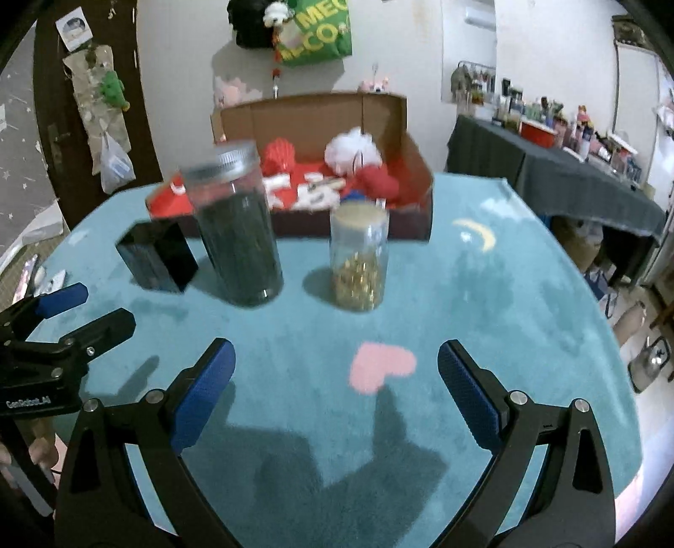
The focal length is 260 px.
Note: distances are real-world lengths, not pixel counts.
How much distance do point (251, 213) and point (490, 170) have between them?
913 millimetres

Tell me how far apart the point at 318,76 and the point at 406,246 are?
1.188 meters

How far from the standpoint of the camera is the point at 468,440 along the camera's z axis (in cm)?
11.9

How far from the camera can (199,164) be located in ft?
0.439

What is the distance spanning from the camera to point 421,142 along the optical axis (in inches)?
46.31

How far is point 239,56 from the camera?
93.6cm

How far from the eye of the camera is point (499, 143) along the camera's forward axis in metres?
0.679

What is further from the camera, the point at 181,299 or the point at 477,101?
the point at 477,101

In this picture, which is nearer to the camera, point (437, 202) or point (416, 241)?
point (416, 241)

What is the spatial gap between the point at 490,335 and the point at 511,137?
0.902 meters

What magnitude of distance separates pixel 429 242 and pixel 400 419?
193mm

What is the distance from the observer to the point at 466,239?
0.275 metres

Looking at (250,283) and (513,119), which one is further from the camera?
(513,119)

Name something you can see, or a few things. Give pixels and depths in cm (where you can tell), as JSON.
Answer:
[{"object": "green bag", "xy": [319, 30]}, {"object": "pink heart", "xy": [381, 366], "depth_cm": 16.8}, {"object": "metal lid", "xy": [222, 163], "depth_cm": 13.7}, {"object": "white fluffy puff", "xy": [352, 149], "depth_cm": 37.6}, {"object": "open cardboard box", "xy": [415, 168]}, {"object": "dark patterned carton", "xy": [157, 257], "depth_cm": 19.4}]

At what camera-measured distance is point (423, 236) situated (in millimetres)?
268

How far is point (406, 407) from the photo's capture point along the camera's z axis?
14.3cm

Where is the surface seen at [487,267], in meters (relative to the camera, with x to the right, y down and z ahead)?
(0.158, -0.001, 0.236)

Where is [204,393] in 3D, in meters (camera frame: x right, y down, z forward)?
(-0.047, 0.045, 0.078)
